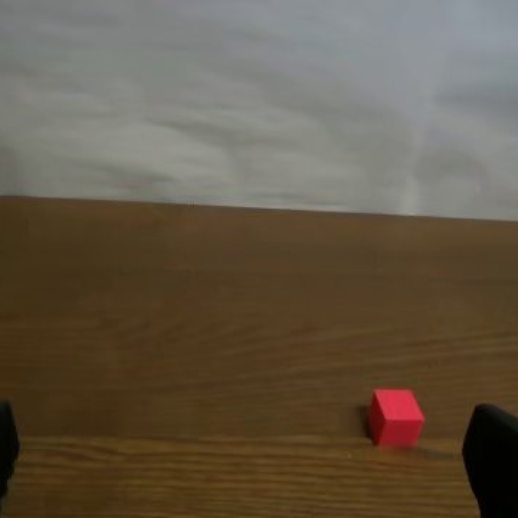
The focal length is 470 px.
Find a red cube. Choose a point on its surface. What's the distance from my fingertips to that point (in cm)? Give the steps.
Where the fingertips would meet: at (235, 432), depth ≈ 9.6 cm
Red cube: at (396, 416), depth ≈ 30.3 cm
Forward = object depth - fingertip depth = 30.3 - 9.6 = 20.7 cm
Right of the fingertips ≈ 10.5 cm
Down from the fingertips ≈ 6.6 cm
Distance = √(forward² + right² + down²) = √(20.7² + 10.5² + 6.6²) = 24.1 cm
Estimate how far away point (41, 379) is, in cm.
34.7
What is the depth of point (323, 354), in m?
0.391
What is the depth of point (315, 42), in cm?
55.4
